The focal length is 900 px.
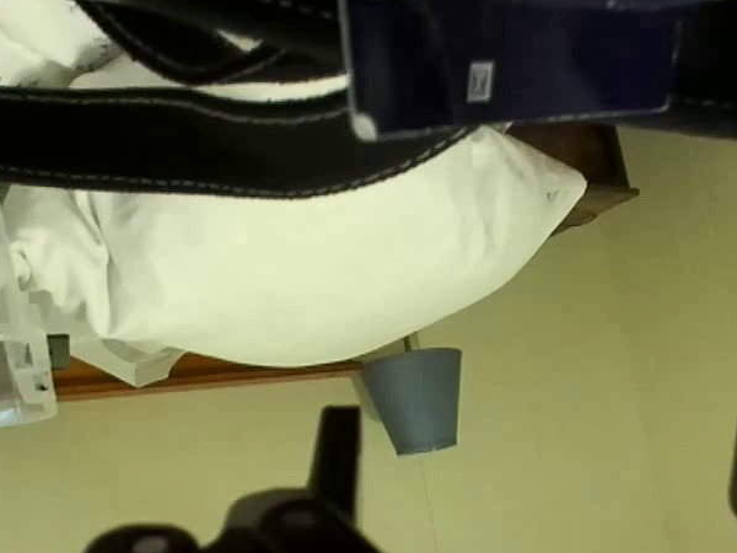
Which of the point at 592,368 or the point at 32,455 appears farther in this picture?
the point at 592,368

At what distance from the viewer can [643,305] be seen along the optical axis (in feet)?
6.544

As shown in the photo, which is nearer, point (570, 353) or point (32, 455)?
point (32, 455)

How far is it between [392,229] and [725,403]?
1311mm

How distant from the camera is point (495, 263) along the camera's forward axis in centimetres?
92.7

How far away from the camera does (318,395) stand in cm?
166.9

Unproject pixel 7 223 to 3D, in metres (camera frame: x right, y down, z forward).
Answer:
(-0.271, -0.039, 0.692)

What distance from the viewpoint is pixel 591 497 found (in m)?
1.866

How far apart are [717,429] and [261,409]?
0.960 metres

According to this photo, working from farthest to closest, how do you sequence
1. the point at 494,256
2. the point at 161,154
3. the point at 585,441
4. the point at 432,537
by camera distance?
the point at 585,441
the point at 432,537
the point at 494,256
the point at 161,154

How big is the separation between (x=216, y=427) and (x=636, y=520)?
941 mm

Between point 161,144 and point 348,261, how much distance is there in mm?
519

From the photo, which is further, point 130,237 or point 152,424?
point 152,424

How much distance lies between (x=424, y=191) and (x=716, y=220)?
1.283 metres

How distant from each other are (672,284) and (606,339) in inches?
7.42

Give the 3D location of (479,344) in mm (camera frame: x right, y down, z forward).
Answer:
(231, 142, 1857)

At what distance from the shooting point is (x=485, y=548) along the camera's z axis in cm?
173.0

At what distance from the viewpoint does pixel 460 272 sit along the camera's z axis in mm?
902

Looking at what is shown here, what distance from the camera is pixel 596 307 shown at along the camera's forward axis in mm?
2022

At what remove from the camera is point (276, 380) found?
5.395 ft

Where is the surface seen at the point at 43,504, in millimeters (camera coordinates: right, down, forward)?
(-516, 364, 1427)

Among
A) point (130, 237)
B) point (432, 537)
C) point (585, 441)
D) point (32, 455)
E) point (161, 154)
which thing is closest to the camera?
point (161, 154)

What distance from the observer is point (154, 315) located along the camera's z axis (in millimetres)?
776
